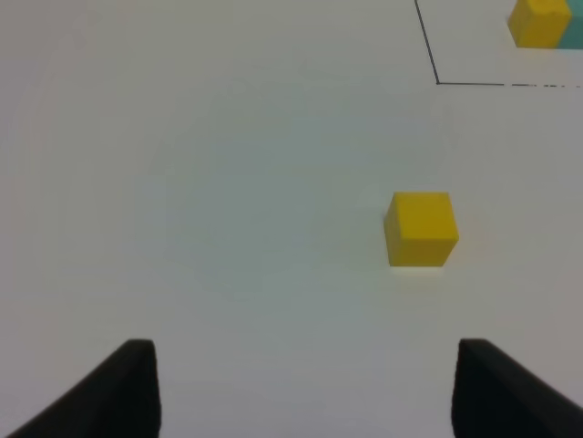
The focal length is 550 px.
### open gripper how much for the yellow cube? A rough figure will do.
2 in

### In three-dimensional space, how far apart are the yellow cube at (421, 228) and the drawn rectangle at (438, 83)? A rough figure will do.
8 in

